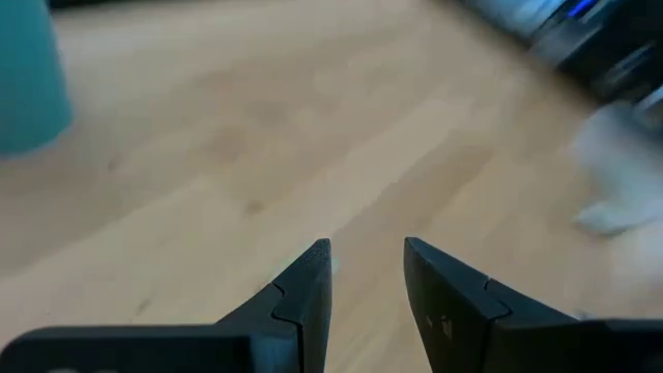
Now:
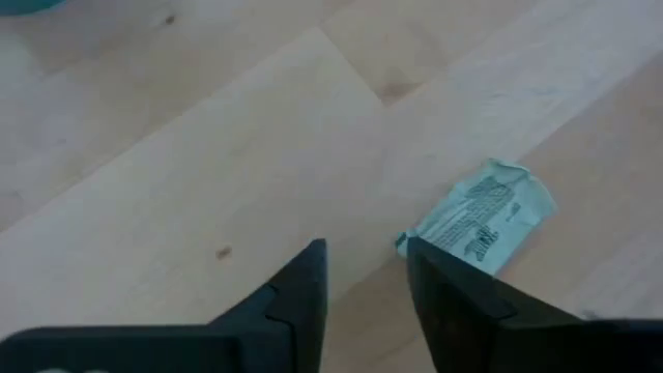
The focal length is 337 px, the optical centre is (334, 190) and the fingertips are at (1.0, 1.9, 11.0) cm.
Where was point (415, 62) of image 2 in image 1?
[266, 192]
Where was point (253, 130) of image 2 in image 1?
[166, 230]
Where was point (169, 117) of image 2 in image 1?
[107, 223]
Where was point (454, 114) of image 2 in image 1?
[288, 218]
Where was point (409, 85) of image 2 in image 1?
[263, 204]
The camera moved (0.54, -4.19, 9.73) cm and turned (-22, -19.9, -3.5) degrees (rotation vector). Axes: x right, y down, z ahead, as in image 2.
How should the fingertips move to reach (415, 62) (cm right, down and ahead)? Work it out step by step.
Same point in image 1: (266, 192)
Lens distortion: small
Without the rotation = (266, 192) rotated by (22, 19.9, 3.5) degrees = (389, 55)
Shift in x = 389 - 415 = -26 px
Pixels from centre = 389 - 334 = 55 px
Depth = (focal length × move right - pixels from centre × move ahead) / shift = (337 × 0.54 - 55 × 9.73) / (-26) = (181.98 - 535.15) / (-26) = -353.17 / (-26) = 13.6 cm
Right of the camera = (x - centre x) × depth / focal length = (415 - 334) × 13.6 / 337 = 3.3 cm
Down from the camera = (y - centre y) × depth / focal length = (62 - 190) × 13.6 / 337 = -5.2 cm
From the fingertips = (right, down, depth) - fingertips = (3.3, -5.2, 13.6) - (1.0, 1.9, 11.0) = (2.3, -7.1, 2.6) cm
Between the fingers? no
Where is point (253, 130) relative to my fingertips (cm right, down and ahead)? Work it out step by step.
Same point in image 1: (166, 230)
Lens distortion: small
Without the rotation = (166, 230) rotated by (22, 19.9, 3.5) degrees = (295, 93)
Shift in x = 295 - 253 = 42 px
Pixels from centre = 295 - 334 = -39 px
Depth = (focal length × move right - pixels from centre × move ahead) / shift = (337 × 0.54 - (-39) × 9.73) / 42 = (181.98 - (-379.47)) / 42 = 561.45 / 42 = 13.4 cm
Right of the camera = (x - centre x) × depth / focal length = (253 - 334) × 13.4 / 337 = -3.2 cm
Down from the camera = (y - centre y) × depth / focal length = (130 - 190) × 13.4 / 337 = -2.4 cm
From the fingertips = (right, down, depth) - fingertips = (-3.2, -2.4, 13.4) - (1.0, 1.9, 11.0) = (-4.2, -4.3, 2.4) cm
Between the fingers? no
